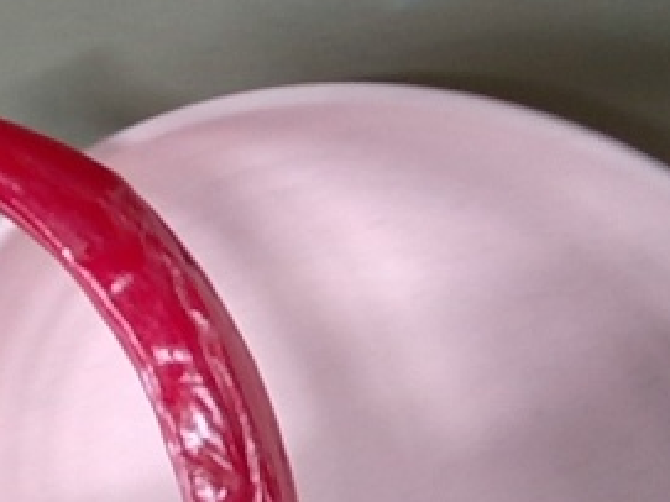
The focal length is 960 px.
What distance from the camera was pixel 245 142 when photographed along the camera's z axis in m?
0.17

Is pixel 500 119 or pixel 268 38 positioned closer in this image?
pixel 500 119

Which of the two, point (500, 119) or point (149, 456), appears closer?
point (500, 119)

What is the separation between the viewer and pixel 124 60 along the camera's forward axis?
18.7 centimetres

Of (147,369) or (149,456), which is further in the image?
(149,456)

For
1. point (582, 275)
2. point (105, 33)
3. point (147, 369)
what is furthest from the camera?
point (105, 33)

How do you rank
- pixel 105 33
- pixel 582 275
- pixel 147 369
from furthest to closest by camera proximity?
pixel 105 33 → pixel 582 275 → pixel 147 369

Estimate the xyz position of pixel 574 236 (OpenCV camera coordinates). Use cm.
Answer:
(4.0, -0.2, 16.2)

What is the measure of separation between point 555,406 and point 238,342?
6.4 centimetres

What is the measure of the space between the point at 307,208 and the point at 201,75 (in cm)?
3.5

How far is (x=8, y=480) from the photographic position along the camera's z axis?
0.643 feet

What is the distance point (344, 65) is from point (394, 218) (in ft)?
0.10

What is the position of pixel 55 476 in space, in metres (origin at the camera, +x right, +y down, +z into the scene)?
(-0.059, 0.048, 0.199)

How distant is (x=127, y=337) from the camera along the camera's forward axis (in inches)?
5.72

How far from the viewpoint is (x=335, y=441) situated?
0.19 m

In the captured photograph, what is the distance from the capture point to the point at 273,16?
17.8 centimetres

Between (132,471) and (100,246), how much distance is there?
0.236 feet

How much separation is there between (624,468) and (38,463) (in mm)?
118

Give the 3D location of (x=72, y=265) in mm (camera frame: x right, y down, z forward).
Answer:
(-40, 2, 148)

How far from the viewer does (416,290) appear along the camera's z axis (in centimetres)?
17.5

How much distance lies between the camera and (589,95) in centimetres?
17.1

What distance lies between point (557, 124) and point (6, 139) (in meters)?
0.09

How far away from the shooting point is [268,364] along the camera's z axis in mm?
186
